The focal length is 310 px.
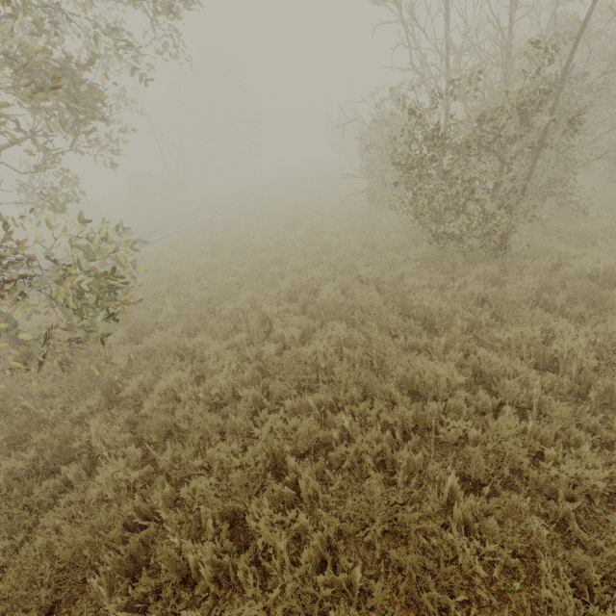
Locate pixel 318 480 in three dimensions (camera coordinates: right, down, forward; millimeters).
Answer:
(121, 2066, 3684)

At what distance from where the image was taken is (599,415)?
3637 mm

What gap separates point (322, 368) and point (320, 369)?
51 mm

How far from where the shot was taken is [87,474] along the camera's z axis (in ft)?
14.1

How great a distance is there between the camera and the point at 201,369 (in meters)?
5.57

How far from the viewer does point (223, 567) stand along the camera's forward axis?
298cm

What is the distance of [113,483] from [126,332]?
161 inches

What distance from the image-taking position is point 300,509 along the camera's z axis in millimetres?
3436

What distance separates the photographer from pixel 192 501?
371 cm

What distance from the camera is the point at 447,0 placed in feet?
21.7

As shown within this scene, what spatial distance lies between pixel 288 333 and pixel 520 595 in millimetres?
4514

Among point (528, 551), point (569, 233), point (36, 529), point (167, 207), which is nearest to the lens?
point (528, 551)

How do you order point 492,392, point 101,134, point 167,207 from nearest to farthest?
point 492,392, point 167,207, point 101,134

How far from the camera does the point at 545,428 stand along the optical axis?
346 centimetres

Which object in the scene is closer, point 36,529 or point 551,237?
point 36,529

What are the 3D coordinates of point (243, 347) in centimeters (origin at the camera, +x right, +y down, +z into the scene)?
(-132, 81, 625)

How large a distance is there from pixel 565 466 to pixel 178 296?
29.7 ft

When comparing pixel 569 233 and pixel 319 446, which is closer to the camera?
pixel 319 446

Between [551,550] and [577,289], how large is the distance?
15.7 feet

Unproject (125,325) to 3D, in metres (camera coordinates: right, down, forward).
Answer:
(-4.12, 0.40, 6.96)

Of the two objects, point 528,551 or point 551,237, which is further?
point 551,237

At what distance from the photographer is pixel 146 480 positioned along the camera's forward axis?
13.3 ft
